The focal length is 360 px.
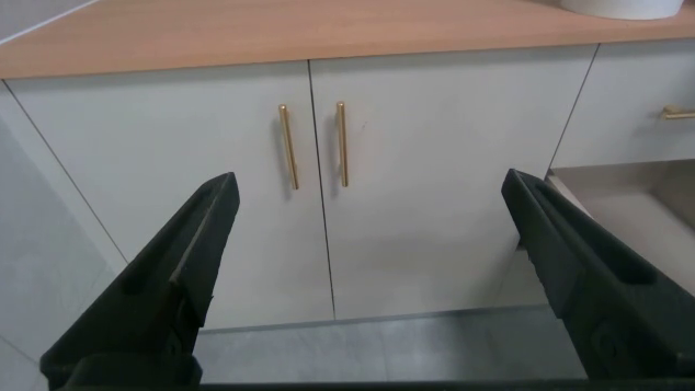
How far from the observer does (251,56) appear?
0.455m

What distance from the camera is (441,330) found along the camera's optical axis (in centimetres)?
98.2

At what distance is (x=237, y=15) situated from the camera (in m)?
0.584

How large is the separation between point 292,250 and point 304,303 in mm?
192

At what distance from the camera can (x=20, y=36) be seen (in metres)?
0.534

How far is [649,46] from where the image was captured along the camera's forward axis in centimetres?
50.7

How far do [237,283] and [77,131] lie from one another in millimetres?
408

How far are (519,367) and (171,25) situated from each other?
41.90 inches

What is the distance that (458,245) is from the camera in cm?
75.9

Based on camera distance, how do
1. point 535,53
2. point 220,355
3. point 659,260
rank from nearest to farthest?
point 535,53, point 659,260, point 220,355

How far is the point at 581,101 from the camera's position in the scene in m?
0.558

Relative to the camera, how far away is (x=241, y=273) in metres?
0.746

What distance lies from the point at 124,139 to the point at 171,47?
162 mm

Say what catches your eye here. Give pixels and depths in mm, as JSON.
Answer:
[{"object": "cabinet doors", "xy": [435, 195], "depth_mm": 659}]

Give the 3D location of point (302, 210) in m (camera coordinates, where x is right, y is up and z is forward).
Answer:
(-0.081, -0.028, 0.651)

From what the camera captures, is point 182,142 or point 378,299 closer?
point 182,142

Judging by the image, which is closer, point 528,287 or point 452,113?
point 452,113

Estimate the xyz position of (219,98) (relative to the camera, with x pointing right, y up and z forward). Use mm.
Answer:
(-176, 134, 496)
